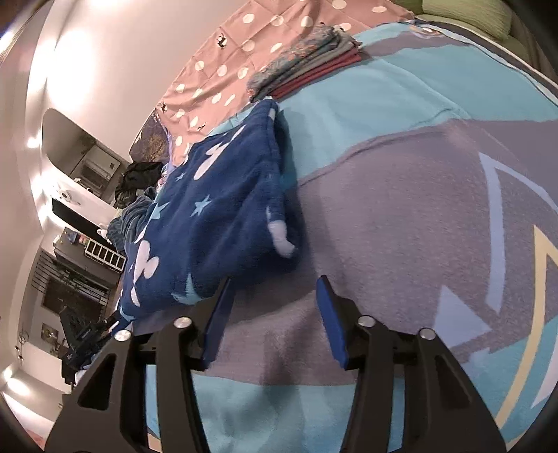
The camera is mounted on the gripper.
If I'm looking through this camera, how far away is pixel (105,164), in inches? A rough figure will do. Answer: Seen from the camera, pixel (105,164) lies at a depth of 116 inches.
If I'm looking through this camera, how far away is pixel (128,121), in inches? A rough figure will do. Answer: Seen from the camera, pixel (128,121) lies at a depth of 52 inches.
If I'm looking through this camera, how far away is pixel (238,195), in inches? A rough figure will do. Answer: Seen from the camera, pixel (238,195) lies at a depth of 7 inches.
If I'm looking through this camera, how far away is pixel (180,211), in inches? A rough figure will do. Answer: Seen from the camera, pixel (180,211) lies at a depth of 9 inches.
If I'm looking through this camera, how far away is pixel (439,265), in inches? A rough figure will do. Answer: Seen from the camera, pixel (439,265) lies at a depth of 3 inches.
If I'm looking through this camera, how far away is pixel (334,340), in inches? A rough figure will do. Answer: Seen from the camera, pixel (334,340) lies at a depth of 3 inches.
